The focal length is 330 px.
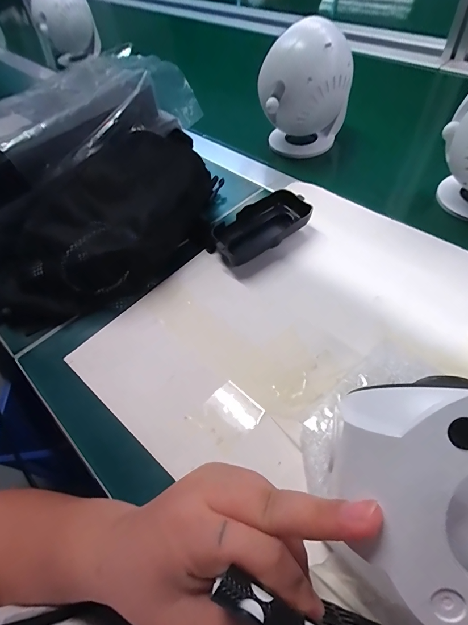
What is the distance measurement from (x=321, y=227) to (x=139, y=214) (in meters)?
0.192

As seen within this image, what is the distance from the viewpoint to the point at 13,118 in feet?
1.388

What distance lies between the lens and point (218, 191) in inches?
17.47

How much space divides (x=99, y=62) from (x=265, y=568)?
0.583m

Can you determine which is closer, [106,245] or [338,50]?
[106,245]

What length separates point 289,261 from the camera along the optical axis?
1.192 ft

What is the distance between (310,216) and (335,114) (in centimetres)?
19.8

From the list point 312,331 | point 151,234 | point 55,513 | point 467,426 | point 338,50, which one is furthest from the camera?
point 338,50

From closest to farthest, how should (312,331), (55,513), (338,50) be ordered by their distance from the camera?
1. (55,513)
2. (312,331)
3. (338,50)

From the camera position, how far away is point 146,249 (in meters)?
0.351

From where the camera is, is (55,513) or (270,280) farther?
(270,280)

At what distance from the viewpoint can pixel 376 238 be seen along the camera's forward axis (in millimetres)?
355

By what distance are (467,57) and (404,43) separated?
10.8cm

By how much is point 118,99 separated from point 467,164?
1.291ft

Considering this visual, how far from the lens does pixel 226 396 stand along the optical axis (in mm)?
269

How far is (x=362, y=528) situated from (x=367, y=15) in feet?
3.357

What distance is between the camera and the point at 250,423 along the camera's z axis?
0.254 metres

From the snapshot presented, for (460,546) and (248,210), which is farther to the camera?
(248,210)

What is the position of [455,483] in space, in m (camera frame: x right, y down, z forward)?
(0.074, 0.058, 0.105)

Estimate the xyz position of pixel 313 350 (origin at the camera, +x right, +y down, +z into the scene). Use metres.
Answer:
(0.071, 0.035, 0.291)

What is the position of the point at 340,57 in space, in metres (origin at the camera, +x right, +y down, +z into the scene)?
(0.122, -0.288, 0.412)

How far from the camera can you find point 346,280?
13.37 inches

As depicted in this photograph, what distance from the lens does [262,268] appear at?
35.9 centimetres
